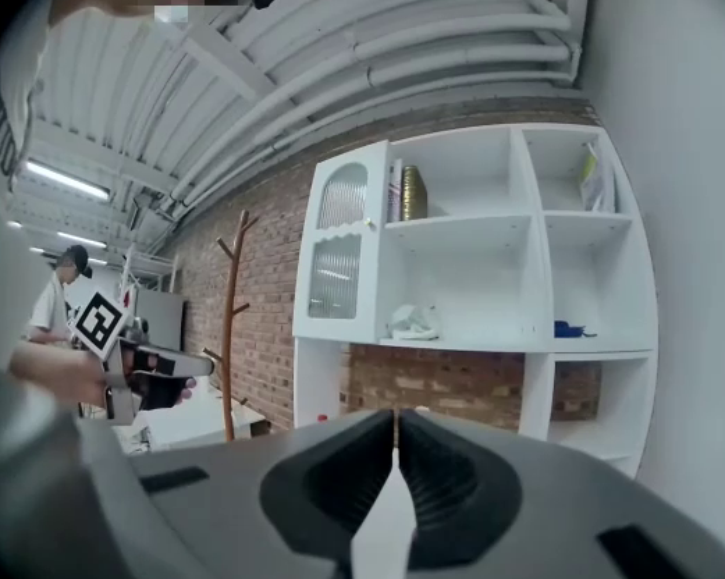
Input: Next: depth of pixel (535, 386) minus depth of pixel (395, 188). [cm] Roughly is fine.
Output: -23 cm.
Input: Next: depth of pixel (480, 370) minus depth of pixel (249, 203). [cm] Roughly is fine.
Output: -102 cm.
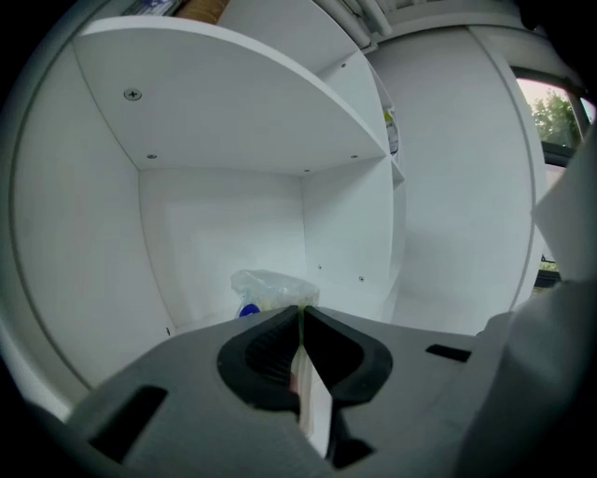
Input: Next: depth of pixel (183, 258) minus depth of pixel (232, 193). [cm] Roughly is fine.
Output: -5 cm.
